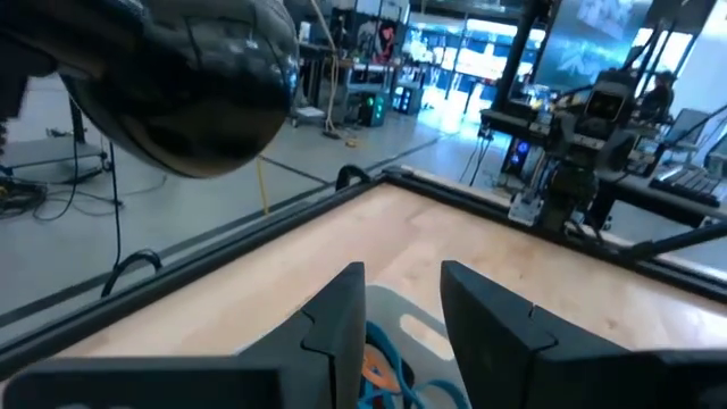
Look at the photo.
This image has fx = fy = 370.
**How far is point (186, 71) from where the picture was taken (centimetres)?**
16.7 centimeters.

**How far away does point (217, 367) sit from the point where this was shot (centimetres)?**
3.5 centimeters.

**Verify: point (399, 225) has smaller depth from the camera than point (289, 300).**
No.

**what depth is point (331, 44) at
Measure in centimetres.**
444.1 centimeters.

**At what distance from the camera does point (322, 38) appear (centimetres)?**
460.0 centimeters.

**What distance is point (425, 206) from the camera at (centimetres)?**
76.2 centimeters.

